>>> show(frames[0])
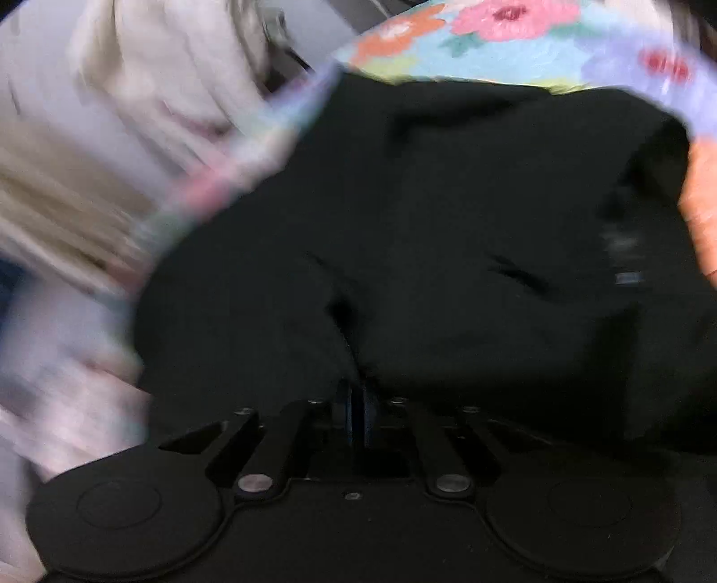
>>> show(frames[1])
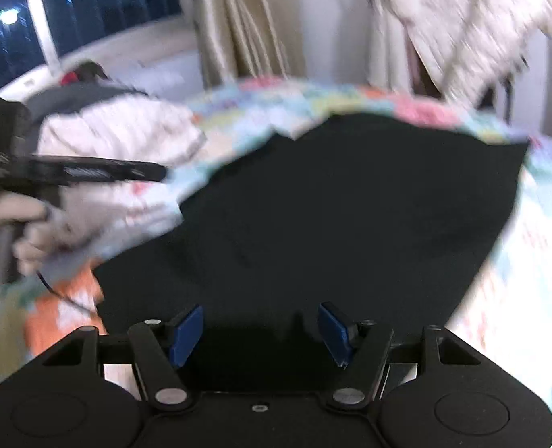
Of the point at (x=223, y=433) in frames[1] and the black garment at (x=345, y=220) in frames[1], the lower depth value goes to the point at (x=223, y=433) in frames[1].
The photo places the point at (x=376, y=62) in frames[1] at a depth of 0.882 m.
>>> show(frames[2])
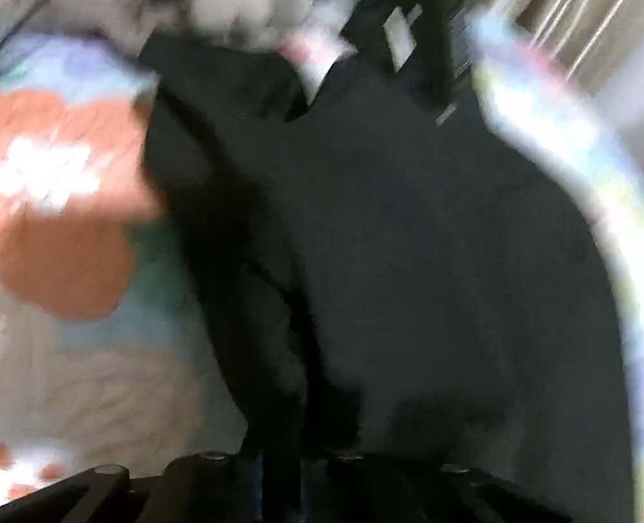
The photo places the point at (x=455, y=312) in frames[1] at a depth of 0.195 m.
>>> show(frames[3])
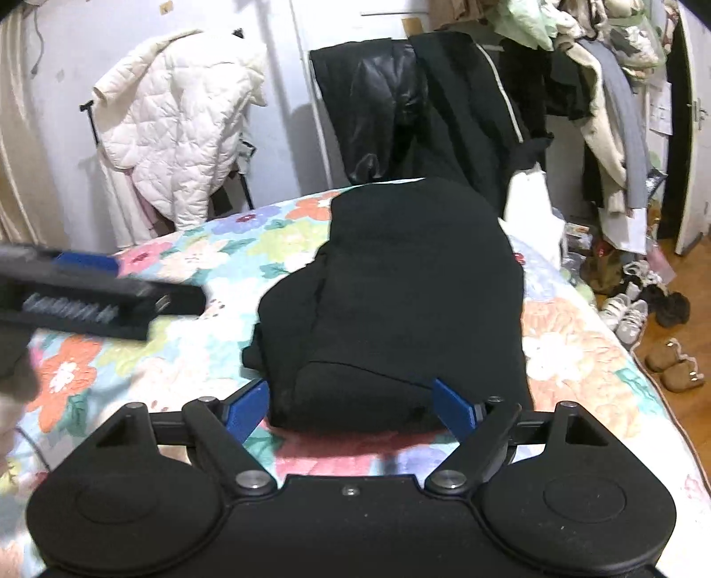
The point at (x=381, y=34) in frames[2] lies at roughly 0.223 m from the camera.
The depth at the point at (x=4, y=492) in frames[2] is 0.121 m.
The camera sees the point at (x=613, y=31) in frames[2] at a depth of 1.001 m.
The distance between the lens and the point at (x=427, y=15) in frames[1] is 0.654 m.
